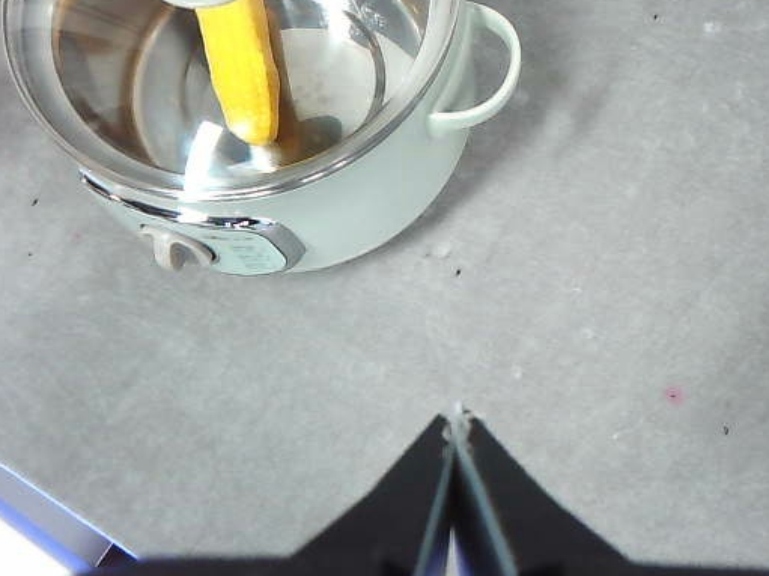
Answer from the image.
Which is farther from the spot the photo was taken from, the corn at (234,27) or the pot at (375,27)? The pot
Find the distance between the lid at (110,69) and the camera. 14.7 in
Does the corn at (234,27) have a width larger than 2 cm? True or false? True
